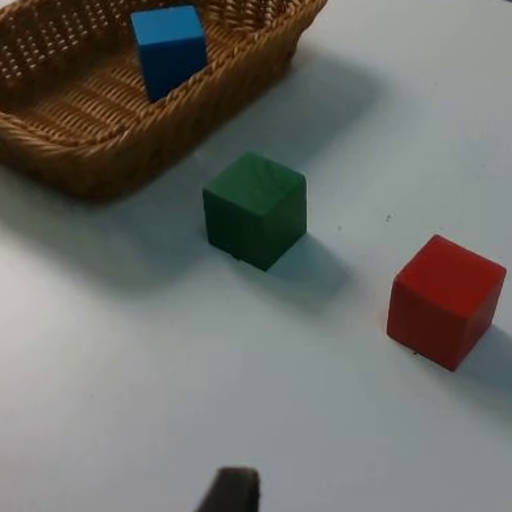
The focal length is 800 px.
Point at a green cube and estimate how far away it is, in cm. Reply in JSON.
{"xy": [256, 209], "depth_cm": 50.3}
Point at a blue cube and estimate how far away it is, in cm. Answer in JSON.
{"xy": [170, 50], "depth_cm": 60.9}
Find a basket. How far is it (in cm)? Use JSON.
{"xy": [70, 157], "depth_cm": 51.3}
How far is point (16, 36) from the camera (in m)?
0.635
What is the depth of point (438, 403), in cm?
46.8
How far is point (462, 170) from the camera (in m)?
0.607
